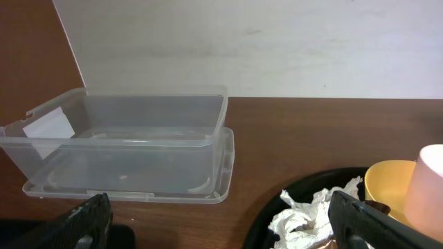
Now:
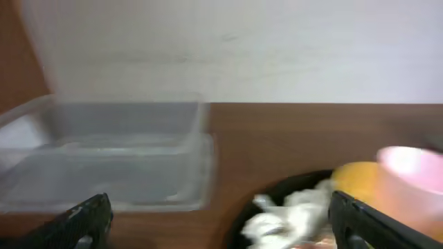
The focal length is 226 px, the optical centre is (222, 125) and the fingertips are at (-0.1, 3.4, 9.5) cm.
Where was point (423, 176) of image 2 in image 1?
out of view
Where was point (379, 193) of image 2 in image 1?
[412, 192]
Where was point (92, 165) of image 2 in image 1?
[118, 156]
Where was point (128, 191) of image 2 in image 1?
[151, 182]
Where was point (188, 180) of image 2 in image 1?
[211, 173]
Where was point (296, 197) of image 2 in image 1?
[324, 194]
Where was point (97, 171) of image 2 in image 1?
[122, 162]
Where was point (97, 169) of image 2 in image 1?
[123, 160]
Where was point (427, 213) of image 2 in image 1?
out of view
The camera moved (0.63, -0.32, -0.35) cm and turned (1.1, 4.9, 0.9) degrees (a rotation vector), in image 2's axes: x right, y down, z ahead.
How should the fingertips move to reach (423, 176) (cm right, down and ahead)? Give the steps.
In image 1: out of view, so can't triangulate
Estimated depth ≈ 24.5 cm
Right of the camera ≈ 22.1 cm
Down from the camera ≈ 5.6 cm
From the fingertips = (right, down, depth) - fingertips = (22.1, 5.6, 24.5) - (-0.1, 3.4, 9.5) = (22.2, 2.2, 15.0) cm
Would the fingertips close on that exact spot? no
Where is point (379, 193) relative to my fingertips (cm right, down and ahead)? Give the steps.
In image 1: (412, 192)
Lens distortion: small
Without the rotation = (412, 192) rotated by (-1.1, -4.9, -0.9) degrees = (383, 190)
Shift in x = 383 - 379 = 4 px, too small to triangulate
Estimated depth ≈ 25.4 cm
Right of the camera ≈ 18.0 cm
Down from the camera ≈ 7.8 cm
From the fingertips = (right, down, depth) - fingertips = (18.0, 7.8, 25.4) - (-0.1, 3.4, 9.5) = (18.1, 4.4, 15.9) cm
Would the fingertips close on that exact spot? no
